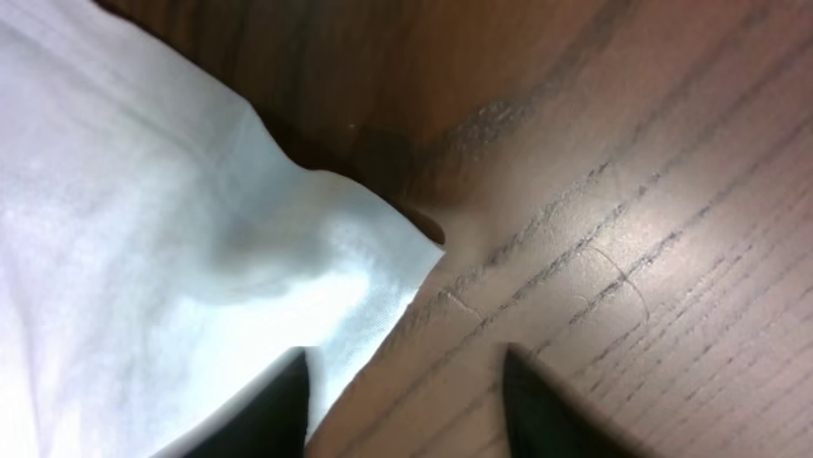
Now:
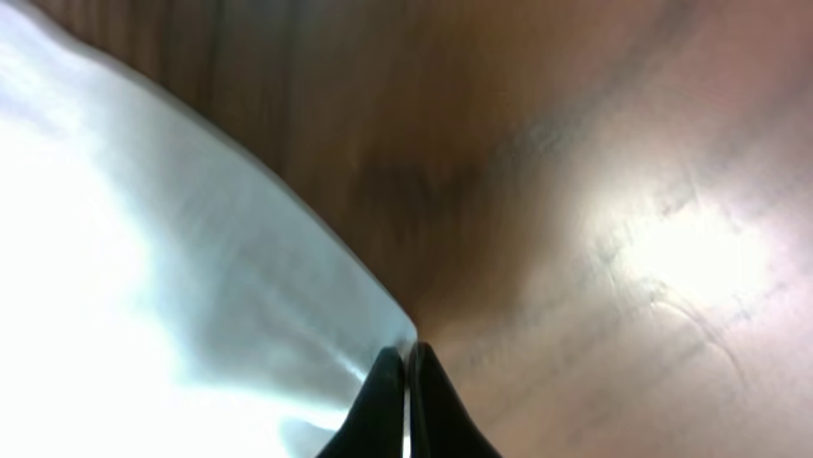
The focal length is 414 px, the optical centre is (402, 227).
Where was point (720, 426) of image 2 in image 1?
[630, 349]
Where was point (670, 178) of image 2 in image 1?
[594, 148]
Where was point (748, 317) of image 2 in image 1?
[650, 260]
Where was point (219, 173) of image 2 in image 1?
[238, 131]
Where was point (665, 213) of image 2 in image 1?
[590, 175]
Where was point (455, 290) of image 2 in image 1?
[429, 235]
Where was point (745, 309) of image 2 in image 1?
[647, 254]
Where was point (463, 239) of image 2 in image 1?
[436, 192]
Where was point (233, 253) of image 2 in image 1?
[245, 200]
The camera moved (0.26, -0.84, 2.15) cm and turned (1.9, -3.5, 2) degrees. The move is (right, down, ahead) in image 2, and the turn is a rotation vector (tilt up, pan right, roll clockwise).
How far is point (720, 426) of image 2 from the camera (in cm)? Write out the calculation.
In image 1: (630, 349)
Lens distortion: small
Without the rotation = (630, 349) rotated by (-1.9, 3.5, -2) degrees = (671, 360)
Disparity in y = 360 - 426 = -66 px
Pixels from centre = 360 - 227 = 133 px
Depth = (focal length · move down - pixels from centre · move ahead) / disparity = (414 · (-0.84) - 133 · 2.15) / (-66) = (-347.76 - 285.95) / (-66) = -633.71 / (-66) = 9.6 cm
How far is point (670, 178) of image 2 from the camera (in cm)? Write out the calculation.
In image 1: (594, 148)
Lens distortion: small
Without the rotation = (594, 148) rotated by (-1.9, 3.5, -2) degrees = (622, 153)
Disparity in x = 622 - 670 = -48 px
Pixels from centre = 622 - 402 = 220 px
Depth = (focal length · move right - pixels from centre · move ahead) / disparity = (414 · 0.26 - 220 · 2.15) / (-48) = (107.64 - 473) / (-48) = -365.36 / (-48) = 7.6 cm
